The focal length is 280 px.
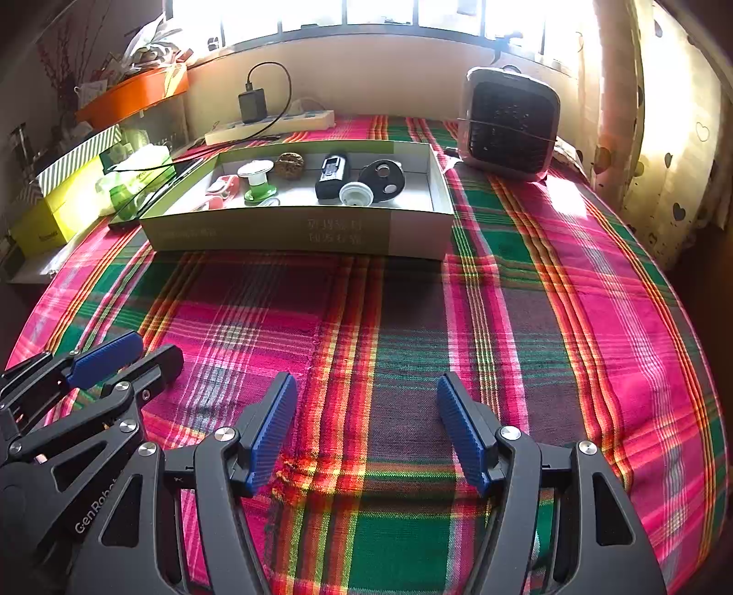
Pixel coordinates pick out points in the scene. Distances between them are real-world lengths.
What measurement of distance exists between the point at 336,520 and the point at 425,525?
0.112 ft

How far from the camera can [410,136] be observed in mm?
381

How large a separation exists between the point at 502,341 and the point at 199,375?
161mm

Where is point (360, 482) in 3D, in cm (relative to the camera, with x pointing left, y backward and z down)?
(0.1, -9.4, 6.8)

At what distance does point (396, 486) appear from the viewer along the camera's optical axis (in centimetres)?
9.3

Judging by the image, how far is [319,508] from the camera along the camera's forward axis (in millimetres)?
88

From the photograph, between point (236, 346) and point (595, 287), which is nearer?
point (236, 346)

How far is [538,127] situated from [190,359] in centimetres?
37.0

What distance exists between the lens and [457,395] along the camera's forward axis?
92 mm

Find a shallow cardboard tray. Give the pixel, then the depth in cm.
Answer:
(293, 231), 17.0 cm

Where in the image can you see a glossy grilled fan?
[508,123]

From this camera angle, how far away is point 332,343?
13.9 cm

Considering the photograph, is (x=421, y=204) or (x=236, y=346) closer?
(x=236, y=346)

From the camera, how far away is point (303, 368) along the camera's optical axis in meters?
0.130

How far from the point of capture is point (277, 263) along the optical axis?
0.178 meters

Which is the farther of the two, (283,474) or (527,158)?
(527,158)

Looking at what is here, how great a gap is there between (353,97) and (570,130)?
0.488 m

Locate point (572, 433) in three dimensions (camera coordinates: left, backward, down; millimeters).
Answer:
(-103, -100, 62)

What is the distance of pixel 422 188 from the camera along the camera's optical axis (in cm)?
24.1
